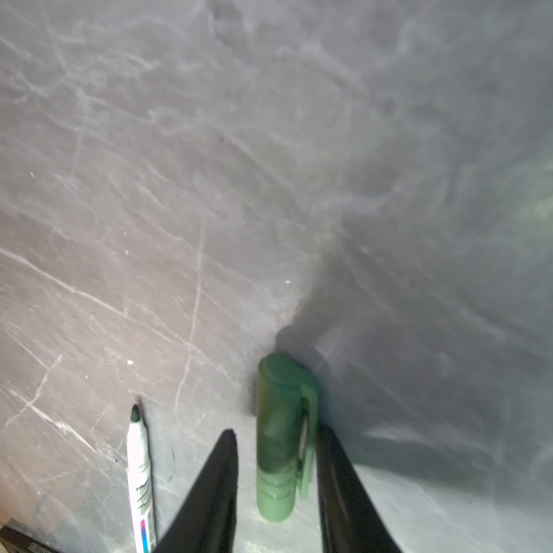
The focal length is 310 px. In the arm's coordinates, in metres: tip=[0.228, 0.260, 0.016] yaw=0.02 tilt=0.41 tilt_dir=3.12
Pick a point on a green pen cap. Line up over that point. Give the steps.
Green pen cap: pixel (280, 431)
Going straight down, the gripper lands at: (278, 446)
Offset right in the image ≈ 0.001 m
Offset up in the image ≈ 0.009 m
Image right, in the arm's axes = (cos(yaw), sin(yaw)) = (cos(0.02), sin(0.02)) = (1.000, 0.020)
Image up, in the arm's axes = (-sin(yaw), cos(yaw)) = (-0.020, 1.000)
Move = offset right × image right + offset up × image up = 0.001 × (1.000, 0.020) + 0.009 × (-0.020, 1.000) = (0.001, 0.009) m
New position = tip + move = (0.228, 0.260) + (0.001, 0.009) = (0.229, 0.269) m
Distance to move = √(0.001² + 0.009²) = 0.009 m
Lined up already (within 0.02 m)? 0.009 < 0.02, so yes
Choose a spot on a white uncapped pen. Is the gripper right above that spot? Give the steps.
White uncapped pen: pixel (140, 478)
Going straight down, the gripper lands at: (278, 446)
Offset right in the image ≈ -0.069 m
Offset up in the image ≈ -0.058 m
Image right, in the arm's axes = (cos(yaw), sin(yaw)) = (cos(0.02), sin(0.02)) = (1.000, 0.020)
Image up, in the arm's axes = (-sin(yaw), cos(yaw)) = (-0.020, 1.000)
Move = offset right × image right + offset up × image up = -0.069 × (1.000, 0.020) + (-0.058) × (-0.020, 1.000) = (-0.068, -0.059) m
New position = tip + move = (0.228, 0.260) + (-0.068, -0.059) = (0.160, 0.201) m
Distance to move = √((-0.068)² + (-0.059)²) = 0.090 m
Lined up (within 0.02 m)? 0.090 ≥ 0.02, so no
